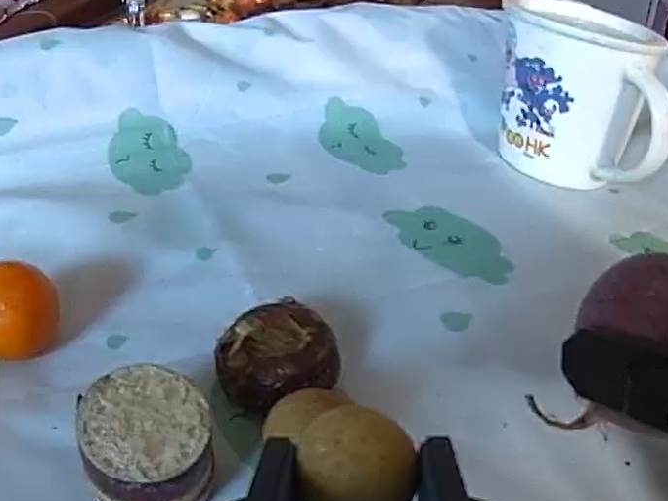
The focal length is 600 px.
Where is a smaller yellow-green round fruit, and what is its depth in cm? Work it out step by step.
Position in the image: (354, 455)
Opposite edges: (298, 472), (415, 472)
Span in pixels = 415 − 298 = 117 px
Real span ≈ 2.2 cm
Distance = focal length × real span / span in pixels = 600 × 2.2 / 117 = 11.3 cm
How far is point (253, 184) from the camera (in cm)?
29.5
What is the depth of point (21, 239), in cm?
24.3
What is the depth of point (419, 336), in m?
0.216
